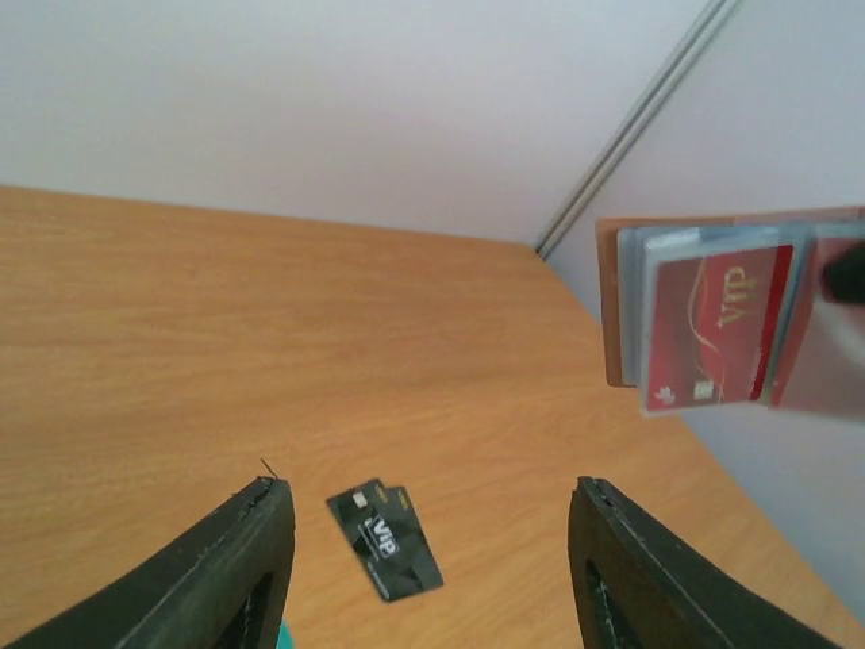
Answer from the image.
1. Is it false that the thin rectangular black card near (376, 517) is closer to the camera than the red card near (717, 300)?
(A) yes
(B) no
(A) yes
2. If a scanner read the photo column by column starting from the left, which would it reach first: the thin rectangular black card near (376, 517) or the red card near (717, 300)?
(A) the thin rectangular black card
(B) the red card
(A) the thin rectangular black card
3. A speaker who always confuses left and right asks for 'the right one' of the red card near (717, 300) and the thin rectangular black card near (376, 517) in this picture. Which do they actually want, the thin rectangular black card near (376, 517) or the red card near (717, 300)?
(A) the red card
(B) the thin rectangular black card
(B) the thin rectangular black card
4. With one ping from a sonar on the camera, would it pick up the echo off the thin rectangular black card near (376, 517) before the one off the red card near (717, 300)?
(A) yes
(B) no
(B) no
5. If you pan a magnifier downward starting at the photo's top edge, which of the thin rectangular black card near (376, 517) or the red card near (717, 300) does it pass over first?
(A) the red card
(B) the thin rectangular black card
(A) the red card
